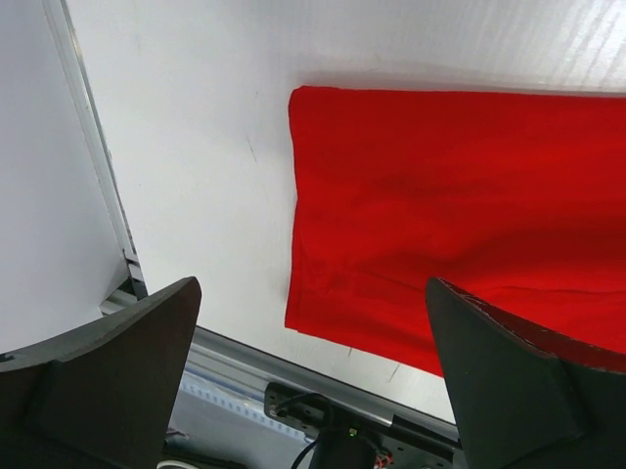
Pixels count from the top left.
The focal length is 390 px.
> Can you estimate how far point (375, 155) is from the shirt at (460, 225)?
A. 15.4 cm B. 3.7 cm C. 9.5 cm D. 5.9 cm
D.
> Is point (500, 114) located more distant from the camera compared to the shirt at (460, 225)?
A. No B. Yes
A.
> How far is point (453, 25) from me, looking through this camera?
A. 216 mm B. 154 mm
B.
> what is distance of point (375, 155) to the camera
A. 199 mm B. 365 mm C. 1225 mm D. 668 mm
A.
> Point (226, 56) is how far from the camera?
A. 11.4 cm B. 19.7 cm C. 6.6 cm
B.
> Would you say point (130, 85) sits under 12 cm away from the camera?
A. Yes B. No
B.
